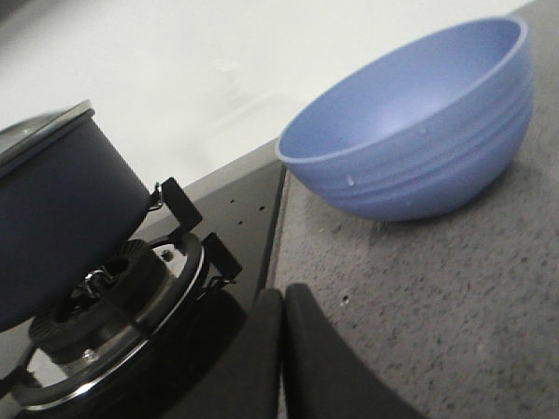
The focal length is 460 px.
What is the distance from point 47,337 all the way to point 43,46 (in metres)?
0.393

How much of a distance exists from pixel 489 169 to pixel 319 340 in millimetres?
167

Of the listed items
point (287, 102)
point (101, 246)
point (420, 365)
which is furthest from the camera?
point (287, 102)

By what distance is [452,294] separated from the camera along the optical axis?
20.7 cm

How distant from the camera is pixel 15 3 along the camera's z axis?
0.543 m

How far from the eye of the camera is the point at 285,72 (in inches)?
22.18

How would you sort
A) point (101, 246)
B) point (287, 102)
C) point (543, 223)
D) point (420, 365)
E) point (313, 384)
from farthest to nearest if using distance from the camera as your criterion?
1. point (287, 102)
2. point (101, 246)
3. point (543, 223)
4. point (420, 365)
5. point (313, 384)

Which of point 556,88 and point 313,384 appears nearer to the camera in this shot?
point 313,384

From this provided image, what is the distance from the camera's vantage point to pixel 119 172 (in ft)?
1.107

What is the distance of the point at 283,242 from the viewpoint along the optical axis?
0.340 metres

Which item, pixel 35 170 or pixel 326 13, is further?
pixel 326 13

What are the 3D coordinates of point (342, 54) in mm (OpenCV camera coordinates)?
(77, -188, 552)

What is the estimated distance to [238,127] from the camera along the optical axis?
59.7 cm

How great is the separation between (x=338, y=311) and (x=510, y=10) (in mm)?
470

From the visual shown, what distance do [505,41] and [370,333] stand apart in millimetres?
167

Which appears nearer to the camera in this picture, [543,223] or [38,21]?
[543,223]

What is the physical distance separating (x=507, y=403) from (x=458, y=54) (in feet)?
0.674

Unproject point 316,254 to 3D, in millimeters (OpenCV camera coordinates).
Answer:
(24, 30, 301)

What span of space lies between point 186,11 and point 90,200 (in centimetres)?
32.7

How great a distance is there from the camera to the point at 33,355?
0.381 m

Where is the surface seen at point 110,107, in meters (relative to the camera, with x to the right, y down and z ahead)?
(-0.217, -0.132, 0.592)

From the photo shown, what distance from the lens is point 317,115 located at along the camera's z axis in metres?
0.316

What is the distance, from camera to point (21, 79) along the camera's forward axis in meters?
0.583
